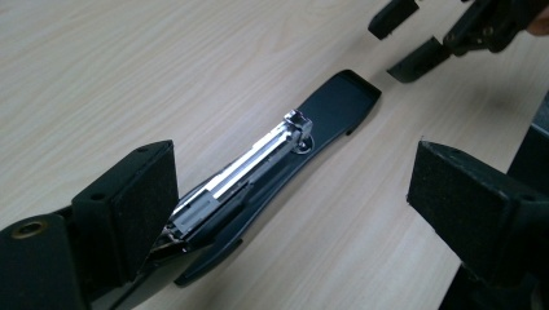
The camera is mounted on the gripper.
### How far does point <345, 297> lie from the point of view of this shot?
19.2 centimeters

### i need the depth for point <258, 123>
25.2 centimeters

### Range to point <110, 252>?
6.6 centimeters

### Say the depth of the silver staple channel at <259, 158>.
19.6 centimeters

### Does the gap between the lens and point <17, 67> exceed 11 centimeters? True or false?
true

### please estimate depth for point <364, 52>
30.3 centimeters

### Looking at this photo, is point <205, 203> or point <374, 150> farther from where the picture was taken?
point <374, 150>

